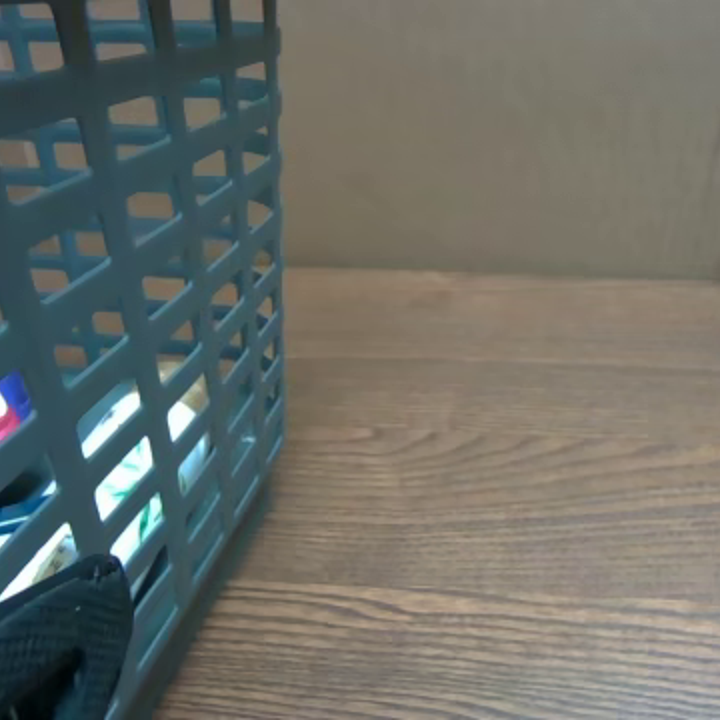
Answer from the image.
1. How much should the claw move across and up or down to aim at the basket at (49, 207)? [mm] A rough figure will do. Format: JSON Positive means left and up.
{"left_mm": 86, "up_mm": 41}
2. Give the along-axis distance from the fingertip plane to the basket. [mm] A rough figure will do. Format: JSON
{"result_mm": 66}
